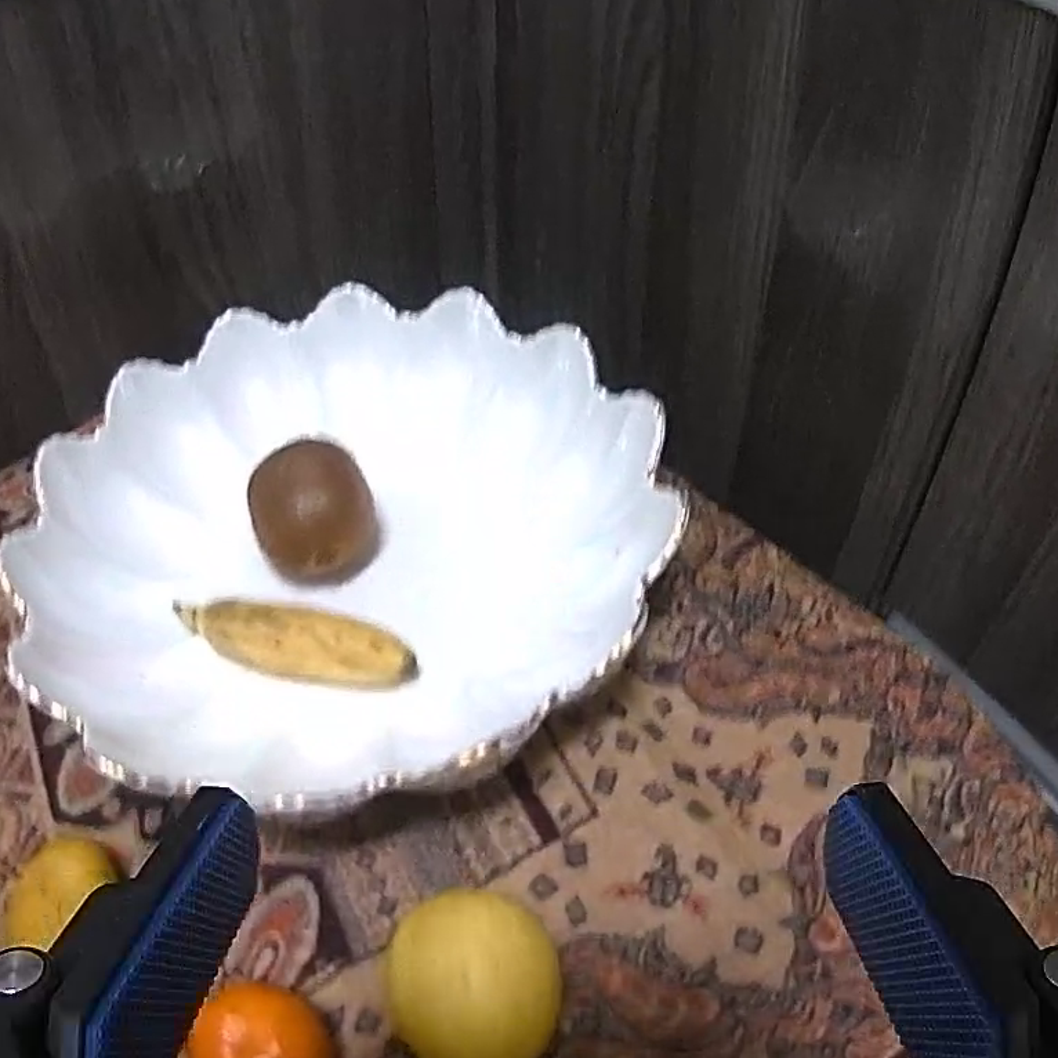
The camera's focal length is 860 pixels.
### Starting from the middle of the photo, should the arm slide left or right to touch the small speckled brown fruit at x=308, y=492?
Left.

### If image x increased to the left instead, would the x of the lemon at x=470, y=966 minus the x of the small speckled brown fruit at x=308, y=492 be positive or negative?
Negative.

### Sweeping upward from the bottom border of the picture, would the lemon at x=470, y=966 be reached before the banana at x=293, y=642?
Yes.

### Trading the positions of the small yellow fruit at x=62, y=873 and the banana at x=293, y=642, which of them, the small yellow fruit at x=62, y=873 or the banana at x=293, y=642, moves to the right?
The small yellow fruit.

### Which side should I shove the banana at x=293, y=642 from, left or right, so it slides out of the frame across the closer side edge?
Right.

